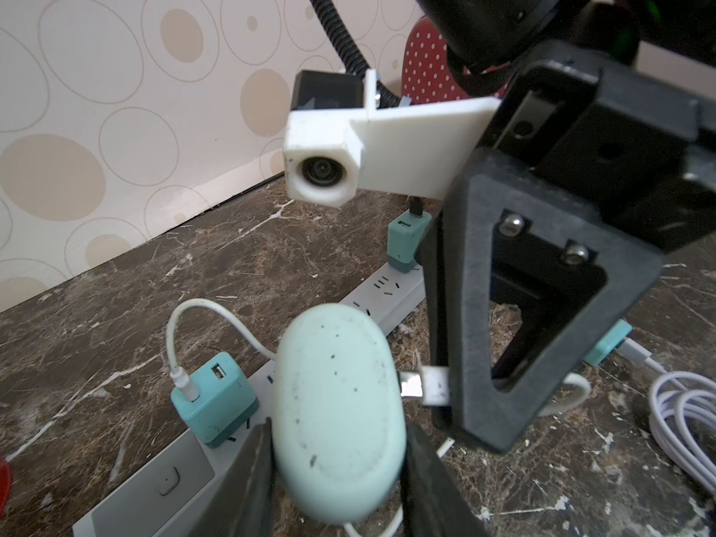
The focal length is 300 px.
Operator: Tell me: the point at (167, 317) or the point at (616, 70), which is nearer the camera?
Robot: point at (616, 70)
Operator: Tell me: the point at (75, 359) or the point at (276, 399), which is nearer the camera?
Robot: point at (276, 399)
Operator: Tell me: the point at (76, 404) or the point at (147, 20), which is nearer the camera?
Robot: point at (76, 404)
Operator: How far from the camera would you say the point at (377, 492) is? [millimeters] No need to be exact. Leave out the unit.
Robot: 76
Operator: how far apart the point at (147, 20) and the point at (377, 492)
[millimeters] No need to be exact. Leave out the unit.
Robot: 543
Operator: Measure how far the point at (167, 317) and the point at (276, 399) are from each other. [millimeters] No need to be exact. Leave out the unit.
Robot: 299
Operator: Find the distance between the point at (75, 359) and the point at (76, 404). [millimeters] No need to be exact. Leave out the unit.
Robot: 55
